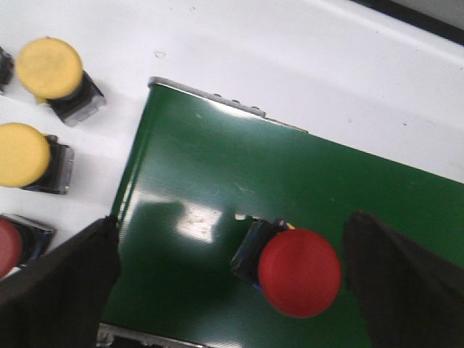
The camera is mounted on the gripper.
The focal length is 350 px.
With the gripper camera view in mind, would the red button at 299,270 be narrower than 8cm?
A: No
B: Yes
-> B
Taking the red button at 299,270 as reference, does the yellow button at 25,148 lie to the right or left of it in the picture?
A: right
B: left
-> B
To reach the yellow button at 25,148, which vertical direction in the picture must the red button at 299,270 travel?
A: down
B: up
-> B
